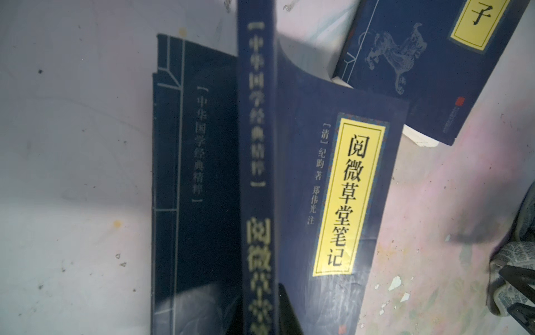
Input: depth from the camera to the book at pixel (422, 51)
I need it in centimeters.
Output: I'd estimate 15.7 centimeters.
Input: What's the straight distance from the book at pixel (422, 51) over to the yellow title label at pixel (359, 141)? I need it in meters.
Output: The distance is about 0.121 meters.
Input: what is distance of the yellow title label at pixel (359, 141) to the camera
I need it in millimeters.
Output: I'd say 109 millimeters.
